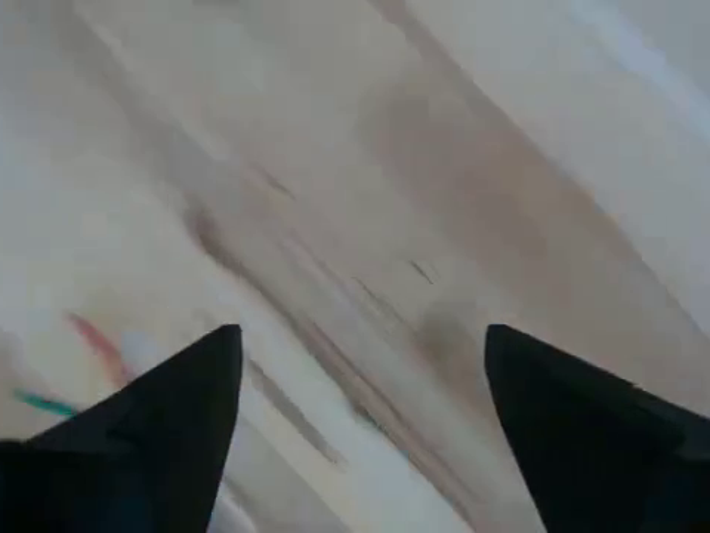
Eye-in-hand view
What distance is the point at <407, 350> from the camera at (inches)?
8 inches.
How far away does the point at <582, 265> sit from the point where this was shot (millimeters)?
186 millimeters.
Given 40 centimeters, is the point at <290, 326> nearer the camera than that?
Yes.
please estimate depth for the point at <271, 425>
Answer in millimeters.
232 millimeters.
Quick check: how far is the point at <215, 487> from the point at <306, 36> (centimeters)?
17 centimeters.
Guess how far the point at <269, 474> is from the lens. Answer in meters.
0.24 meters.
